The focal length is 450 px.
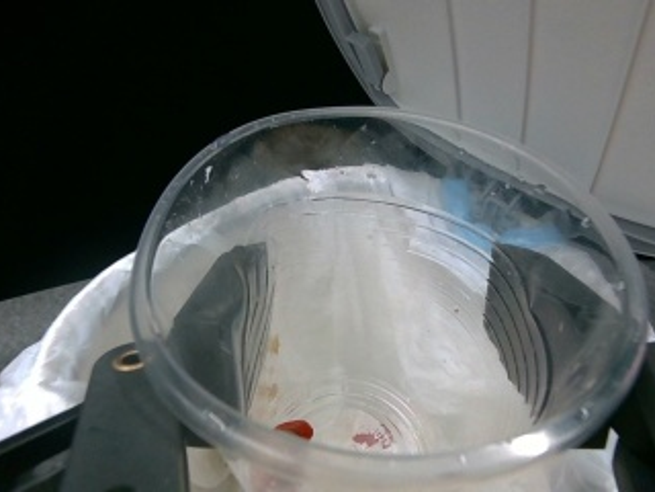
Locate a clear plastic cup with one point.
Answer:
(387, 285)

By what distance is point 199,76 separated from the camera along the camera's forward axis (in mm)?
814

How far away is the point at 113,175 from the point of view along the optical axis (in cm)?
90.2

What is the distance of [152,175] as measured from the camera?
0.923 metres

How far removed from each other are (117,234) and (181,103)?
14.10 inches

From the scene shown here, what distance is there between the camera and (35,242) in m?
0.971

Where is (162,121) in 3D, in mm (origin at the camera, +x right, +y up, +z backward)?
(-313, 236, -852)

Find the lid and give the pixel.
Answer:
[570,93]

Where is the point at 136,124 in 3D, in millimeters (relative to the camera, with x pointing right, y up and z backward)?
(-359, 229, -841)

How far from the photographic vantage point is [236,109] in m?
0.878

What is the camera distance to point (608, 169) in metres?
0.149

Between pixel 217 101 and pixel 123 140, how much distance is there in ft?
0.639

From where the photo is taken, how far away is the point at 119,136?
0.849 m

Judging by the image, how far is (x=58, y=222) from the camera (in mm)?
951
